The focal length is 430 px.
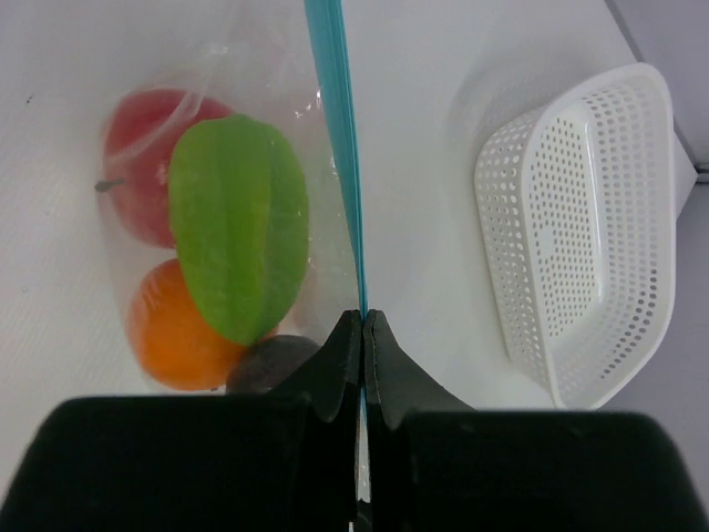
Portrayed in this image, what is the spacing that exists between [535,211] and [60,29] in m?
0.457

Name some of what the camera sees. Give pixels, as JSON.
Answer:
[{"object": "zip strip", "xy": [345, 165]}]

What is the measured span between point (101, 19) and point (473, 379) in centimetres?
47.3

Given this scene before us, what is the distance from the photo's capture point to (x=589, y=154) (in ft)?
1.718

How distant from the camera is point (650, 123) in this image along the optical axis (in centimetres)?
46.4

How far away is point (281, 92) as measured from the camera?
328 mm

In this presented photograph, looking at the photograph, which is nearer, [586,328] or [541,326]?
[541,326]

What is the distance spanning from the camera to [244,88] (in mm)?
314

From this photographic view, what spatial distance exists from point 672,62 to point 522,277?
394 millimetres

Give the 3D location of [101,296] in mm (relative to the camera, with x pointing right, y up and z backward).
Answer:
(-178, -20, -295)

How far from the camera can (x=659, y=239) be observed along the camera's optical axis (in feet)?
1.694

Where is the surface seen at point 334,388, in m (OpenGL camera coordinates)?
(-0.005, -0.023, -0.082)

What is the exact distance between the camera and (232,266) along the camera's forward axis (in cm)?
18.9

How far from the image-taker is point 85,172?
0.276 metres

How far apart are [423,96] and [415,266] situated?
0.158 m

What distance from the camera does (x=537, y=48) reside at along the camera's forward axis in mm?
453

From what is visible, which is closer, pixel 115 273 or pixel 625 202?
pixel 115 273

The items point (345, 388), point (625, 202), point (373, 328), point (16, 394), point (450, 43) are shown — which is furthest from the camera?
point (625, 202)
